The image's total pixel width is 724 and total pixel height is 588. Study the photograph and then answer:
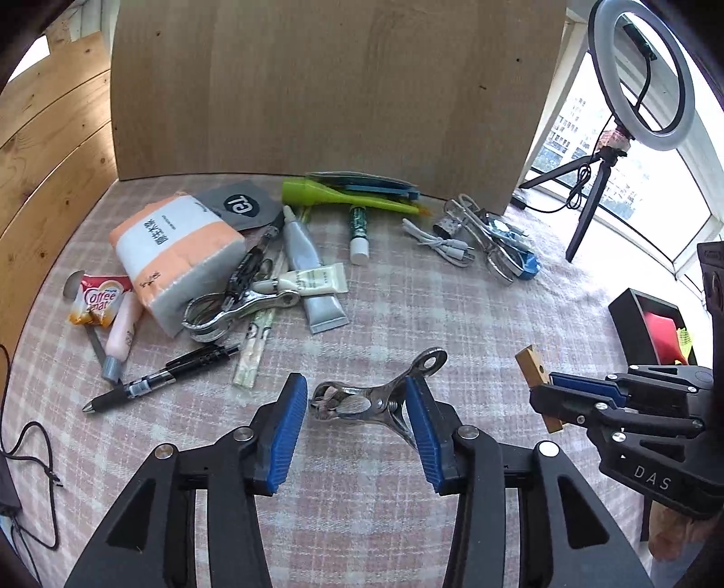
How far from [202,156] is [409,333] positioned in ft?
1.012

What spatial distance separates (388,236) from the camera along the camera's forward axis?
0.258m

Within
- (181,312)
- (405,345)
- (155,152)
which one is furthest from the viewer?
(155,152)

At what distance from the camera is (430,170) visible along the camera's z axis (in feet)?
0.926

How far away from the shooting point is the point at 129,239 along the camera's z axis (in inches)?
6.04

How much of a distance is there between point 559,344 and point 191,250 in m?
0.328

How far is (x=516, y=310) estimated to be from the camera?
0.236 metres

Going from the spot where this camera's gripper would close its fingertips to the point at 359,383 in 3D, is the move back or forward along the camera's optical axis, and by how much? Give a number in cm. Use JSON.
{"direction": "forward", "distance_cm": 4.9}

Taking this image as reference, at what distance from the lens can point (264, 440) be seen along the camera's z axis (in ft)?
0.243

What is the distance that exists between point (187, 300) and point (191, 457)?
126 mm

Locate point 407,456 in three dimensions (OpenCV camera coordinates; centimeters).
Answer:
(3.2, 9.5, 15.7)

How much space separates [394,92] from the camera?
22.0cm

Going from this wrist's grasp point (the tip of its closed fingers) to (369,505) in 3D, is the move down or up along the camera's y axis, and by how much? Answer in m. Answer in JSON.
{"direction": "down", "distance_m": 0.085}

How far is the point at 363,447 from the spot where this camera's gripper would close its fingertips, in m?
0.058

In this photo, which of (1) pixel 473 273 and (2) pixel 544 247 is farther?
(2) pixel 544 247

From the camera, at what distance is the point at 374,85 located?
215mm

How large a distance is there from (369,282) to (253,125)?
22.0cm

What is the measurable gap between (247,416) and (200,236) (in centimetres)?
12.5

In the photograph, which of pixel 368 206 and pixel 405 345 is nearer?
pixel 405 345

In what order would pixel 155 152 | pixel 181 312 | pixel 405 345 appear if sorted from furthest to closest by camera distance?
pixel 155 152 > pixel 405 345 > pixel 181 312

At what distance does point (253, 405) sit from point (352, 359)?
0.241 feet

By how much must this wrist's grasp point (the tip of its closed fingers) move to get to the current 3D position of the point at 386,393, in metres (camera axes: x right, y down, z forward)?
(0.014, 0.008, 0.001)

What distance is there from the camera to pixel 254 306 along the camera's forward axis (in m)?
0.185

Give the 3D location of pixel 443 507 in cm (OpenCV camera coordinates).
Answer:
(5.5, 12.9, 13.9)

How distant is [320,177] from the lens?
0.241 meters

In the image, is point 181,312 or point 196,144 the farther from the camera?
point 196,144

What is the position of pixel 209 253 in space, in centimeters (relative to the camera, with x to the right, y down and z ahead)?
(-9.9, -3.6, 16.4)
